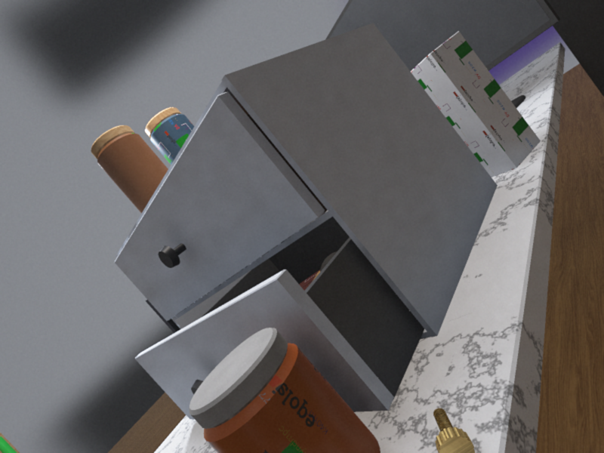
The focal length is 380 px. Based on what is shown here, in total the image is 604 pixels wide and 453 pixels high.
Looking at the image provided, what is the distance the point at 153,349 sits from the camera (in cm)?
49.7

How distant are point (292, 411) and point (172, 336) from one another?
267mm

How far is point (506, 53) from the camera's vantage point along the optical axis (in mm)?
771

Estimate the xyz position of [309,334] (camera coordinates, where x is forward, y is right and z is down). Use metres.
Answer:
(0.279, 0.005, 0.080)

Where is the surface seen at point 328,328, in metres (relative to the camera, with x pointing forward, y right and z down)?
(0.274, 0.020, 0.075)

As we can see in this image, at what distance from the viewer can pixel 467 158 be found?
50.9 centimetres

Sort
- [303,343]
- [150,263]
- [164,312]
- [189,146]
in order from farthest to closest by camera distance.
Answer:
[164,312], [150,263], [189,146], [303,343]

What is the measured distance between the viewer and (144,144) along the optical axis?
1.869 feet

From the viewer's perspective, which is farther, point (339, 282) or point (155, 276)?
point (155, 276)

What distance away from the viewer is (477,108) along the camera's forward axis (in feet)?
1.734

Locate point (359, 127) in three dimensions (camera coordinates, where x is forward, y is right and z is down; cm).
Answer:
(38.5, 5.8, -10.1)

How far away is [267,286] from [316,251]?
1.350 feet

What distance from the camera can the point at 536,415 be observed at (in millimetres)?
231

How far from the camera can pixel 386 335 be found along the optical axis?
0.307 m

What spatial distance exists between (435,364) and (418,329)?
0.132 feet

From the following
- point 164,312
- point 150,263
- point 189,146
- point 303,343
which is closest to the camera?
point 303,343

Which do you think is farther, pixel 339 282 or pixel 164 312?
pixel 164 312

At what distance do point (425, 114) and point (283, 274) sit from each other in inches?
13.07

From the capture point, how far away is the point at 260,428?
211 mm

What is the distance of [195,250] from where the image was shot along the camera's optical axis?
1.471ft

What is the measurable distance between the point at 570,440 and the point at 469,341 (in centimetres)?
82.5

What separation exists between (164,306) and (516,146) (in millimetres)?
581

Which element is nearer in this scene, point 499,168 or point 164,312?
point 499,168
